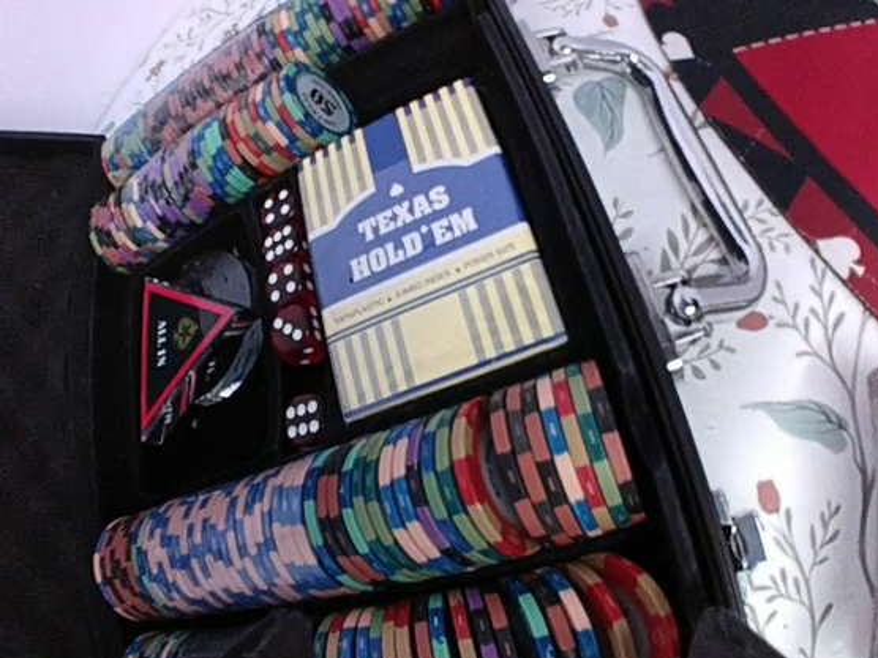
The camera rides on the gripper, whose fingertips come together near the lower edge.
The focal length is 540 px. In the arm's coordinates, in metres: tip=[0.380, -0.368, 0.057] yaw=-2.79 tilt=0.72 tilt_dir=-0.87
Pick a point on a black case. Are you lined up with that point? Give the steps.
Black case: pixel (75, 469)
Where the gripper would land if lowered vertically: (521, 627)
Offset right in the picture ≈ -0.177 m
Offset up in the picture ≈ 0.030 m
Picture right, in the arm's axes = (cos(yaw), sin(yaw)) = (cos(-2.79), sin(-2.79)) = (-0.939, -0.344)
Picture up, in the arm's axes = (-sin(yaw), cos(yaw)) = (0.344, -0.939)
Move = offset right × picture right + offset up × picture up = -0.177 × (-0.939, -0.344) + 0.030 × (0.344, -0.939) = (0.177, 0.033) m
Goal = tip + move = (0.380, -0.368) + (0.177, 0.033) = (0.557, -0.335) m
Length of the move = √(0.177² + 0.033²) = 0.180 m
Lined up (within 0.02 m)? 0.180 ≥ 0.02, so no
